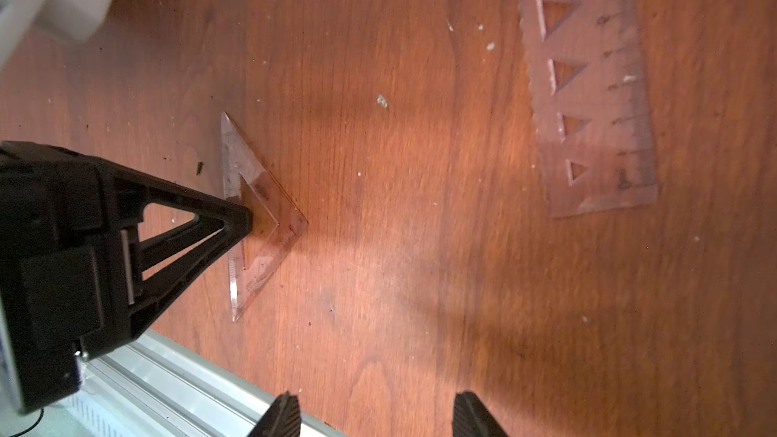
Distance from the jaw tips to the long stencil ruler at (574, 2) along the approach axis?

0.059 m

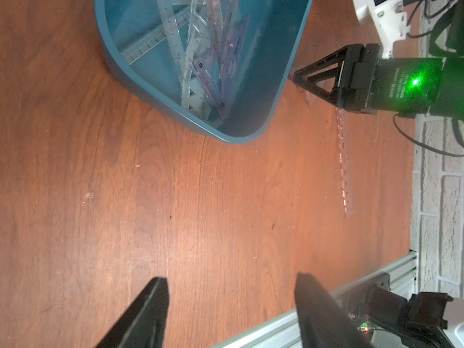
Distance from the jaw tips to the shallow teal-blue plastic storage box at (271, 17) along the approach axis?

0.277 m

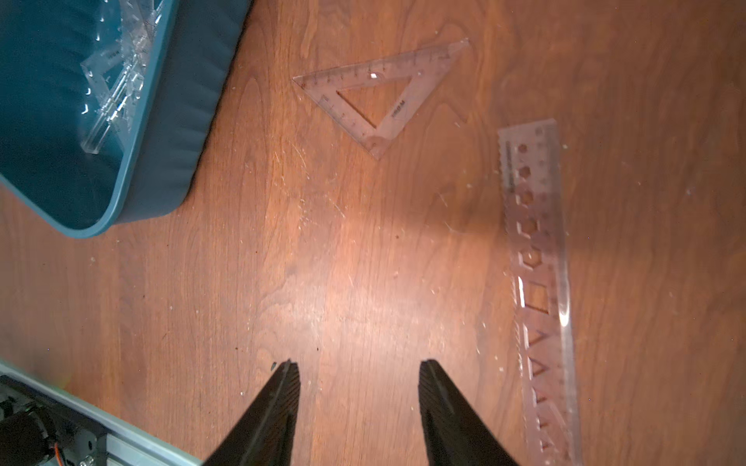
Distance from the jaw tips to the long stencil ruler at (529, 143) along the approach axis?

0.103 m

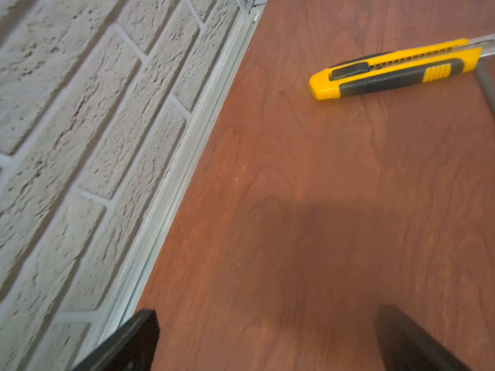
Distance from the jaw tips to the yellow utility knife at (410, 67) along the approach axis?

0.164 m

